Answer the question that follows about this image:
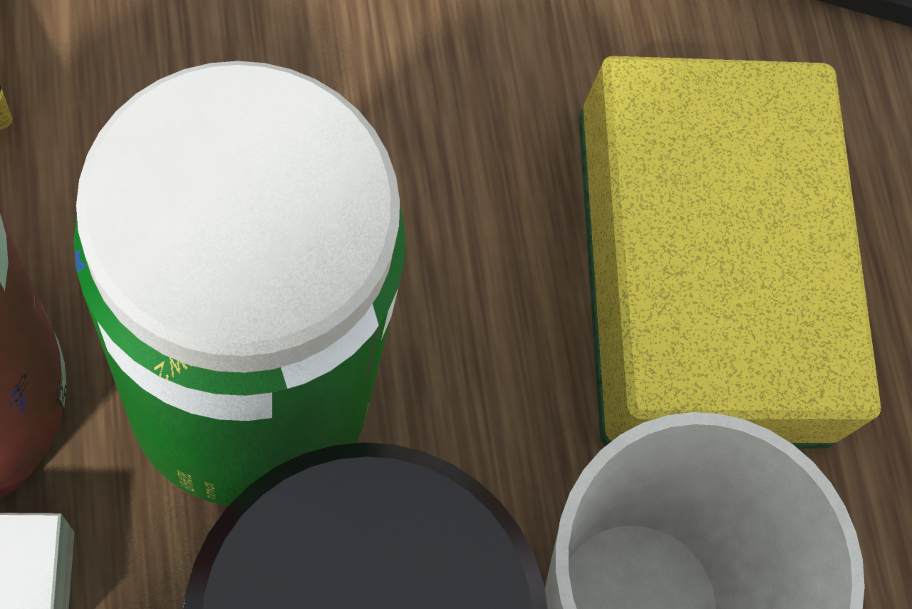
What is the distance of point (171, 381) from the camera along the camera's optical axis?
0.933ft

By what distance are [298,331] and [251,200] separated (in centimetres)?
2.8

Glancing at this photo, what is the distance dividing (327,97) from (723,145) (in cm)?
16.2

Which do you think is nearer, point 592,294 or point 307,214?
point 307,214

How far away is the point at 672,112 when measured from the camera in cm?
41.3

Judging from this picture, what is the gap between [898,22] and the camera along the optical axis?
47.5cm

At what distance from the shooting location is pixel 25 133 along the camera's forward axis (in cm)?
42.6

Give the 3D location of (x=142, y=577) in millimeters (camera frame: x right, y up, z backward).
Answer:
(-85, -74, -387)

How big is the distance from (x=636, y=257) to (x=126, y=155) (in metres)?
0.166

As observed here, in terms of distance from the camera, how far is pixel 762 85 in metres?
0.420

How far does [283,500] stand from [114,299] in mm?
54

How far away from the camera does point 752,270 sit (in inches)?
15.72

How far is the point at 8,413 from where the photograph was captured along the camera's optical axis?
341 millimetres

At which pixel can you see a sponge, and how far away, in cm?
(724, 248), 40.1 cm

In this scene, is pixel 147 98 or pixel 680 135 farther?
pixel 680 135

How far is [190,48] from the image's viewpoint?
1.449 ft

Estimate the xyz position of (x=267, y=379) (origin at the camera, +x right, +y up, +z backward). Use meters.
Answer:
(-0.038, -0.015, -0.284)

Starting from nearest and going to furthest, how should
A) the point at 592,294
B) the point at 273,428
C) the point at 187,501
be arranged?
the point at 273,428 → the point at 187,501 → the point at 592,294
